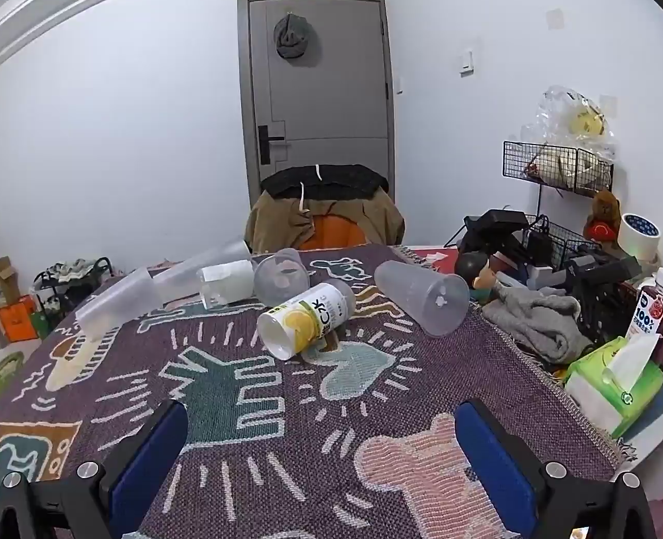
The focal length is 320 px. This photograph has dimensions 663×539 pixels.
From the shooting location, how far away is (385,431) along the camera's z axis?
0.262 m

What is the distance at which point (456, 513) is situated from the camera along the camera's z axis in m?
0.175

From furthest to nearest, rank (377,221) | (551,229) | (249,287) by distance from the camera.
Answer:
(377,221), (551,229), (249,287)

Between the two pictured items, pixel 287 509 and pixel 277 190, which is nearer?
pixel 287 509

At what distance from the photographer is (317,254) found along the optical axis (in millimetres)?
716

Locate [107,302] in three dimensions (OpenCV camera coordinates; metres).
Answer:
(-0.369, 0.042, 0.429)

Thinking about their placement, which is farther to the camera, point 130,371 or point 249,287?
point 249,287

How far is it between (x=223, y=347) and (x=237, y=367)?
0.166 feet

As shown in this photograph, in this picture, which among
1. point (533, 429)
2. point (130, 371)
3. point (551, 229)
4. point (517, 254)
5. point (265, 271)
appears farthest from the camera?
point (551, 229)

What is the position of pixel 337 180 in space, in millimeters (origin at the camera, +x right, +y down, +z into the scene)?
(23, -343, 1200)

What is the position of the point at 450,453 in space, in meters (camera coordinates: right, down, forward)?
(0.106, 0.156, 0.231)

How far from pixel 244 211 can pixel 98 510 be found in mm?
1885

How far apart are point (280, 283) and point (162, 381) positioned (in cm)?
22.5

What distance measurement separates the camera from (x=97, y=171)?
1528mm

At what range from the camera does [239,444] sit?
25.0 centimetres

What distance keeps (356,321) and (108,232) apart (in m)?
1.941

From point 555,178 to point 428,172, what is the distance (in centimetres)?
92.9

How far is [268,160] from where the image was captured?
174.2cm

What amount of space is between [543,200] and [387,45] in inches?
57.61

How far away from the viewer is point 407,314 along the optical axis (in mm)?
455

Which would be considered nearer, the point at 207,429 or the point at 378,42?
the point at 207,429

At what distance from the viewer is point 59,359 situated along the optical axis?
35.9 centimetres

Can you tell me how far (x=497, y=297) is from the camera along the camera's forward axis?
47.9cm
